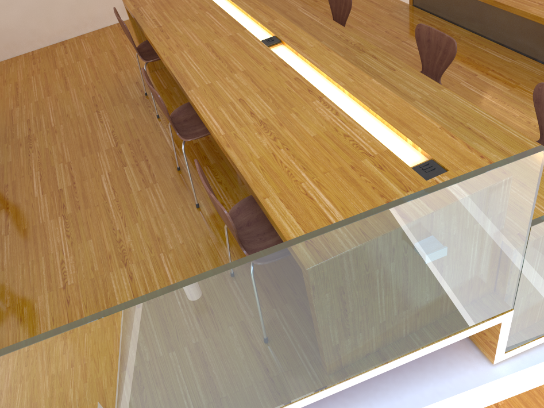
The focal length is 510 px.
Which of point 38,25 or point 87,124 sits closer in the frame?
point 87,124

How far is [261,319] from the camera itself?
4.98 feet

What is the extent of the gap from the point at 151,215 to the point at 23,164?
4.16 ft

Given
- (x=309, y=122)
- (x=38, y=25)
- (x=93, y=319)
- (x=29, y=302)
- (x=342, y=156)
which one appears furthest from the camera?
(x=38, y=25)

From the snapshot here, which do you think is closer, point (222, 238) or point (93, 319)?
point (93, 319)

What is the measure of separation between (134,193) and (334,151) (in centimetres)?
151

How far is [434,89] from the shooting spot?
2715 millimetres

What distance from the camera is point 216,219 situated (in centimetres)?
270

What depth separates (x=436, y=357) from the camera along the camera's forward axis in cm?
228

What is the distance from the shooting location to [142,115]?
3.71 meters

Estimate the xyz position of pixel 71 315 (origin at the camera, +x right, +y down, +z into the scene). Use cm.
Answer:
(-93, 52, 237)

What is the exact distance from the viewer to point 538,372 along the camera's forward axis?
2.27 m

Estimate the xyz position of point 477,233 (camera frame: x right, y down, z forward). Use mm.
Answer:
(649, 92, 1610)

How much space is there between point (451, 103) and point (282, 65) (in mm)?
879

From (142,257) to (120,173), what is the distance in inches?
32.4

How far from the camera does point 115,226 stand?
280cm

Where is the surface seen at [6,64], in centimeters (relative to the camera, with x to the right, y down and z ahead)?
(-258, -135, 498)

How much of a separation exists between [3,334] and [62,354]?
49.4 inches

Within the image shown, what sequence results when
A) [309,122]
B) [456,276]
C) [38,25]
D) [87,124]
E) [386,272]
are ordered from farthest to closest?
[38,25]
[87,124]
[309,122]
[456,276]
[386,272]

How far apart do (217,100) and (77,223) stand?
1.14m

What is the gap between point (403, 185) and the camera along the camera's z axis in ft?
5.65

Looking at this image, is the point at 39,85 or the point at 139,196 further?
the point at 39,85

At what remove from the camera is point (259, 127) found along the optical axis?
2.16 metres
